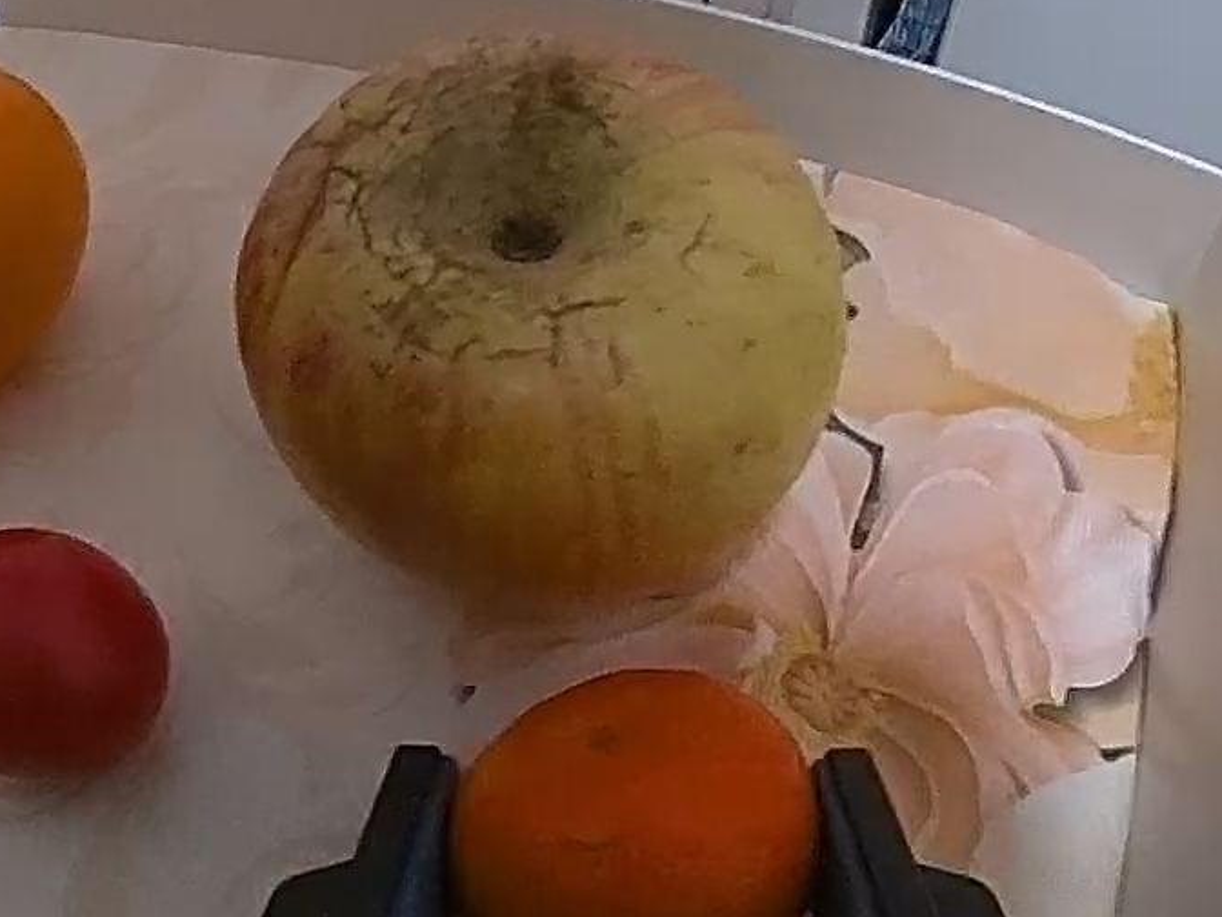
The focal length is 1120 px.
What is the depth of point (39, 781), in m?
0.128
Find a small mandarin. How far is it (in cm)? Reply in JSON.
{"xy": [635, 839], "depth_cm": 9.7}
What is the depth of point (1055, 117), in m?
0.165
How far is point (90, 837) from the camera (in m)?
0.125
